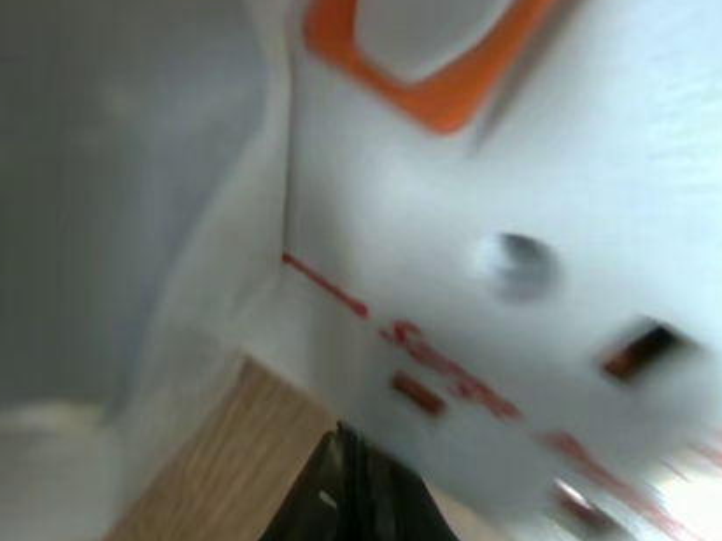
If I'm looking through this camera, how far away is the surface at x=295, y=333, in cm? 6.9 cm.
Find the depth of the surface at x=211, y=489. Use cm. 17.0 cm.
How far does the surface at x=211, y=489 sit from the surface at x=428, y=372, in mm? 131 mm.
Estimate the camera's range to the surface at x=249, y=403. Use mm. 134 mm.
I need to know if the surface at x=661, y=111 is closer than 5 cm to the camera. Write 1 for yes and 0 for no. 1
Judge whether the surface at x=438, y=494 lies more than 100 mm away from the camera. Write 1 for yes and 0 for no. 0
